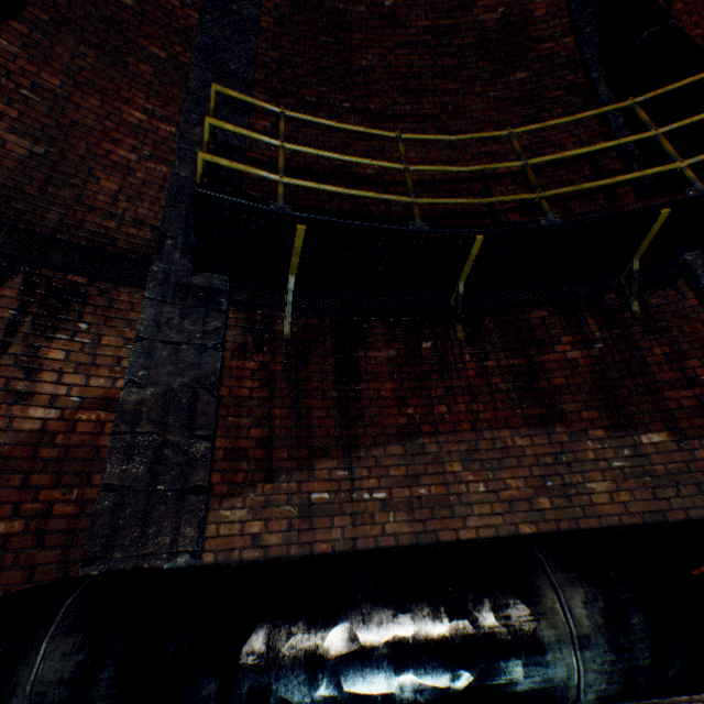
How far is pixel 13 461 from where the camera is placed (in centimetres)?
231

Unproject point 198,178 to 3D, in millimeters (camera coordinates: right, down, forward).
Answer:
(-1220, -1378, 2799)

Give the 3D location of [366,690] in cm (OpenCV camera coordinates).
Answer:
(5, 123, 128)

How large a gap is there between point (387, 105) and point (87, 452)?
5.37 meters

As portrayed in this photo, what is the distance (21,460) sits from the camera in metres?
2.34

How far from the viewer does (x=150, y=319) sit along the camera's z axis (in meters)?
2.96

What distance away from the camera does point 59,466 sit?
2418 millimetres

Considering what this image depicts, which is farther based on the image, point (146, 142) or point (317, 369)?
point (146, 142)

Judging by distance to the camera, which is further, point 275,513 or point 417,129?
point 417,129

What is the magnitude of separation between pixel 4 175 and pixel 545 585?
4753 mm

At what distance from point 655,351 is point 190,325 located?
4.50 metres

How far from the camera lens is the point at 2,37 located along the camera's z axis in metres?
3.26

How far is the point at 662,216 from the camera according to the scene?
311 centimetres

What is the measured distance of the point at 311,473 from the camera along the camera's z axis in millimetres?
3012

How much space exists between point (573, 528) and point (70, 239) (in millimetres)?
5039

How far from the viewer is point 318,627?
136cm

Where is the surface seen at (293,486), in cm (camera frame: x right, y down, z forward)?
(-49, 112, 292)

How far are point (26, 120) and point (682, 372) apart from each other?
664 cm

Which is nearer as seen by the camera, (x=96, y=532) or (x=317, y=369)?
(x=96, y=532)

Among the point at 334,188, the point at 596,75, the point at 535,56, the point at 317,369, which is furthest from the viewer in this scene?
the point at 535,56

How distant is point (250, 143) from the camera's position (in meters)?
4.34

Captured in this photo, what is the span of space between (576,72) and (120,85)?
5.66m

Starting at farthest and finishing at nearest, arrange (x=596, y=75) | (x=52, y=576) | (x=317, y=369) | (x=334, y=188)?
(x=596, y=75)
(x=317, y=369)
(x=334, y=188)
(x=52, y=576)
